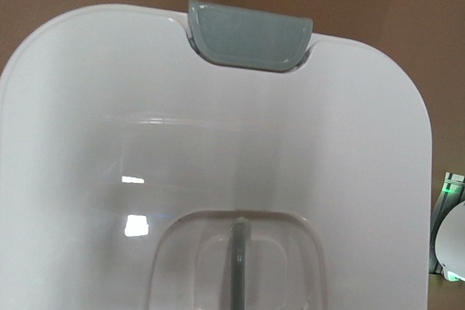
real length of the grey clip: 5.6cm.
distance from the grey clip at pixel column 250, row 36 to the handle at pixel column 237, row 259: 10.6cm.
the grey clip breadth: 2.6cm.
